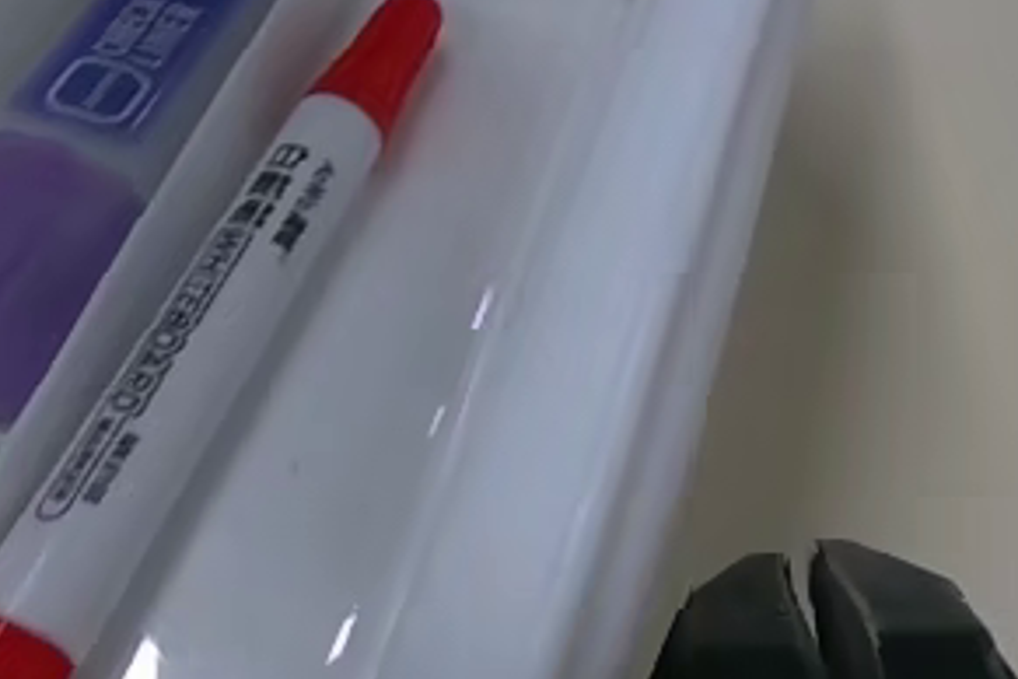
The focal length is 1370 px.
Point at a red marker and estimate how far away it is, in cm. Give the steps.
Pixel: (201, 351)
Opposite edges: (151, 323), (245, 384)
Apparent size = √((245 - 151)² + (384 - 323)²) = 112 px
Actual size ≈ 1.4 cm
Distance from the camera = focal length · actual size / apparent size = 1370 · 1.4 / 112 = 17.1 cm
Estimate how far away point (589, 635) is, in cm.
6.7
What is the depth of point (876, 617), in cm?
7.9
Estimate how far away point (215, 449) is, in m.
0.179
